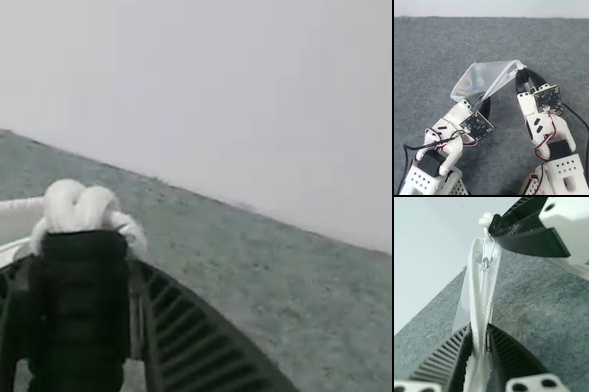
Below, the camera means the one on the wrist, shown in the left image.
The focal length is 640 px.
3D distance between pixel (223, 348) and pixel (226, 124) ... 381 millimeters.
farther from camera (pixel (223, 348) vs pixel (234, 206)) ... Pixel (234, 206).
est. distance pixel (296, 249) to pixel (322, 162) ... 67 millimeters.
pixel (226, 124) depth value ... 475 millimeters.
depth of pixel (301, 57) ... 438 millimeters.
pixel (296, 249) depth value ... 458 millimeters.
